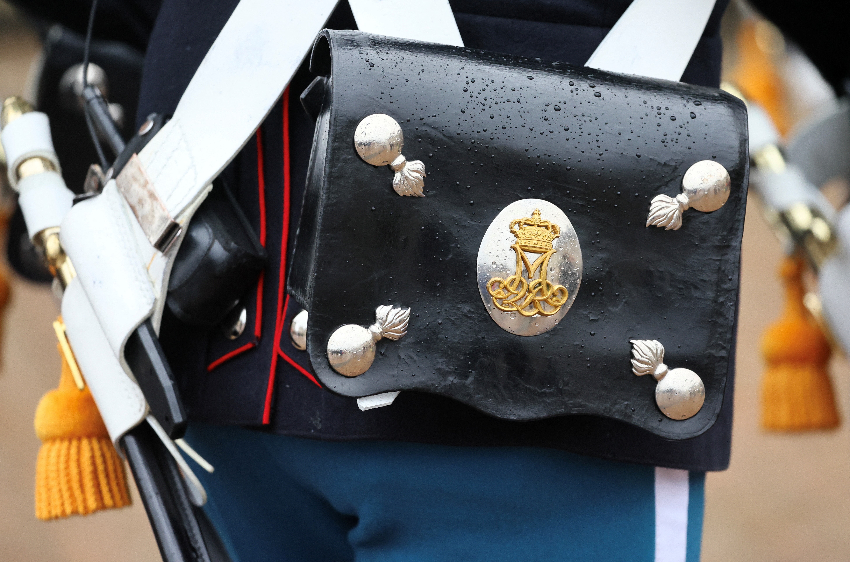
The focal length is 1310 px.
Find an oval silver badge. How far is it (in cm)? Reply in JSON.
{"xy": [529, 267], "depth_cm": 62.7}
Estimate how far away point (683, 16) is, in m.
0.684
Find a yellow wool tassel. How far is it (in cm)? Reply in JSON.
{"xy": [76, 455], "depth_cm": 76.5}
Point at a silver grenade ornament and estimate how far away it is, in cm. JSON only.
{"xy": [692, 195], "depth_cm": 64.2}
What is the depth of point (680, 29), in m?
0.685
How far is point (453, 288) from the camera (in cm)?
62.3
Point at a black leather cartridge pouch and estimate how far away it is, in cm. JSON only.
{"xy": [491, 173], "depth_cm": 62.5}
